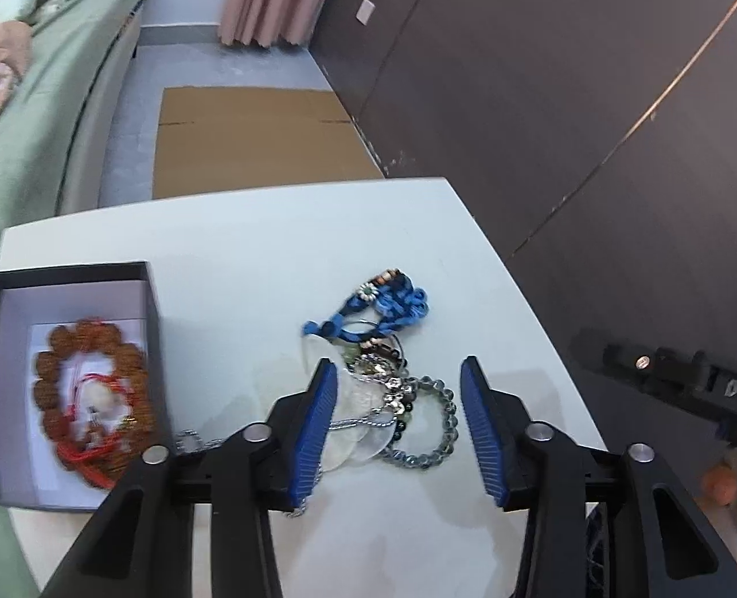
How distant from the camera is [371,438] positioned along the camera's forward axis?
209 millimetres

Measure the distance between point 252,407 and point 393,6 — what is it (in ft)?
4.029

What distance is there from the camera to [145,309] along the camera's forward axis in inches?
5.57

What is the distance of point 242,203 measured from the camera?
26.5 centimetres

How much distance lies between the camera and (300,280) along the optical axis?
9.88 inches

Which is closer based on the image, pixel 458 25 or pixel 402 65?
pixel 458 25

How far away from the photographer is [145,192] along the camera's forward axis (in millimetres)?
741

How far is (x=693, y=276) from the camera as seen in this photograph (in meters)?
0.396

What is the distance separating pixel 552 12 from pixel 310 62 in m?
1.218

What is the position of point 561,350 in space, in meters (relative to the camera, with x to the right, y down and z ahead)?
(0.405, 0.114, 0.661)

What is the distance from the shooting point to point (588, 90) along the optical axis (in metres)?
0.482

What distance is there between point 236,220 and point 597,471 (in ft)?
0.876

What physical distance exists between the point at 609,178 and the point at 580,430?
47.9 centimetres

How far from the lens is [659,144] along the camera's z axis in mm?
396

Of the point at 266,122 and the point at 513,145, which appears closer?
the point at 513,145

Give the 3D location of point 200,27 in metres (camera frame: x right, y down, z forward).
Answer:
(-0.796, -1.194, 1.100)

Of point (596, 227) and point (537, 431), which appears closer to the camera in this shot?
point (537, 431)
